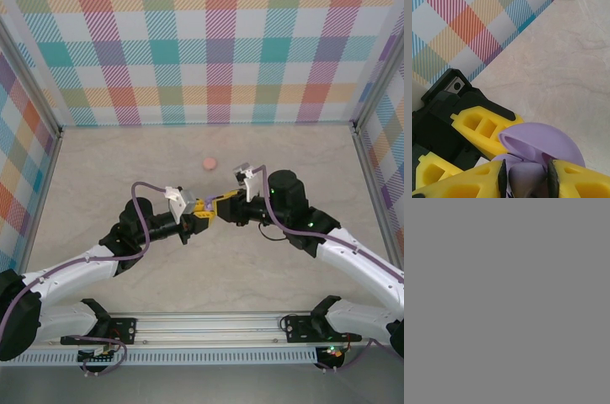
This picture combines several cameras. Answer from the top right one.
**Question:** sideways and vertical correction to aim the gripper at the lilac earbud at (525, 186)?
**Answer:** left by 0.1 cm and down by 0.5 cm

